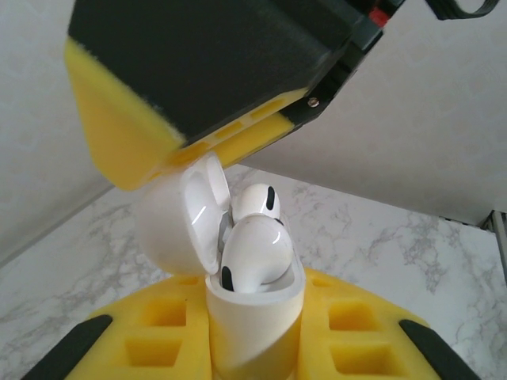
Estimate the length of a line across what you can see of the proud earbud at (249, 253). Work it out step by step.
Actual span ≈ 1.5 cm
Edge pixels: (223, 253), (293, 253)
Span in the image = 293 - 223 = 70 px
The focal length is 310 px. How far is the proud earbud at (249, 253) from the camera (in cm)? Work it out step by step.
Depth = focal length · actual span / span in the image = 310 · 1.5 / 70 = 6.6 cm
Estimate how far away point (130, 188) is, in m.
0.088
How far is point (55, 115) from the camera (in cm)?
51.7
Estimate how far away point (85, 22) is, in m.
0.065
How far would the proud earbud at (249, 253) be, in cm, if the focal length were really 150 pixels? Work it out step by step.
Depth = focal length · actual span / span in the image = 150 · 1.5 / 70 = 3.2 cm
